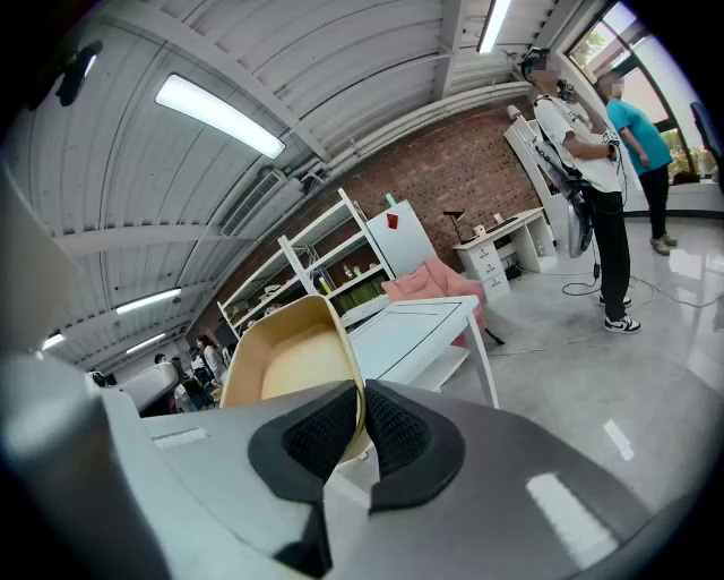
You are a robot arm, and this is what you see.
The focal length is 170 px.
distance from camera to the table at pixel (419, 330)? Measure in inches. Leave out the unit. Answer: 23.6
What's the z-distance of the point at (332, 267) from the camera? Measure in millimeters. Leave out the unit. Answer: 2795
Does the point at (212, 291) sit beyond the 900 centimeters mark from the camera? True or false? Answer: False.
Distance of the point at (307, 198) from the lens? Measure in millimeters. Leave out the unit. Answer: 2505
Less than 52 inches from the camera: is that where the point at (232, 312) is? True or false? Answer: False.
